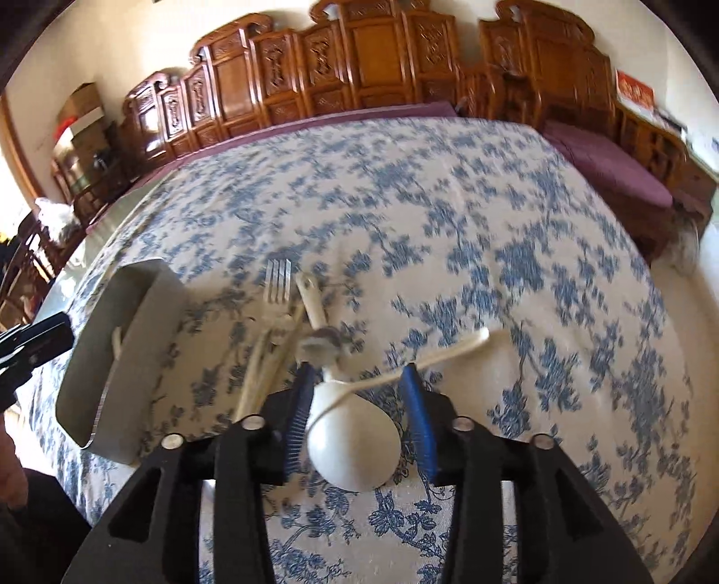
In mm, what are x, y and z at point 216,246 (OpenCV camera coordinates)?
(-178, -71, 313)

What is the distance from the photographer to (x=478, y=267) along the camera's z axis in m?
0.23

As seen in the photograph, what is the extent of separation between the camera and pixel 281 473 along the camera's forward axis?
0.06 m

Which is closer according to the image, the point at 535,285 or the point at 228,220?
the point at 535,285

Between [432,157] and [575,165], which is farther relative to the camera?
[575,165]

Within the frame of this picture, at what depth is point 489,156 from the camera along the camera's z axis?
0.36 metres

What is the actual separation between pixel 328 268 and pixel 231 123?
4.494 ft

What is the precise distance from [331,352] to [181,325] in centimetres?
16.8

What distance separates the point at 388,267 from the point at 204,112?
1.53 m

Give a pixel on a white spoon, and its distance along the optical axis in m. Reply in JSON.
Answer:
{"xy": [355, 445], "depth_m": 0.137}

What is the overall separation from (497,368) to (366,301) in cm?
11.3

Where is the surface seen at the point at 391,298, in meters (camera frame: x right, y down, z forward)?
(0.027, -0.003, 0.221)

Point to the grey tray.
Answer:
(122, 360)

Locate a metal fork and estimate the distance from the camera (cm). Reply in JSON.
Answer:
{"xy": [277, 288], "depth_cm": 24.9}

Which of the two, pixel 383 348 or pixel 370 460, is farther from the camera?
pixel 383 348

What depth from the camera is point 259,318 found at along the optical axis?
0.23m

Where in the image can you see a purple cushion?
(620, 171)

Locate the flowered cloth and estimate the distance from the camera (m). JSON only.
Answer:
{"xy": [450, 225], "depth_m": 0.265}

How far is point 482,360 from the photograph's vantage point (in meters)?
0.18

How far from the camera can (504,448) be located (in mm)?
66

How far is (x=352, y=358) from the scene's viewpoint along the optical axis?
0.640ft

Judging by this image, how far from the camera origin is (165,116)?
1054mm
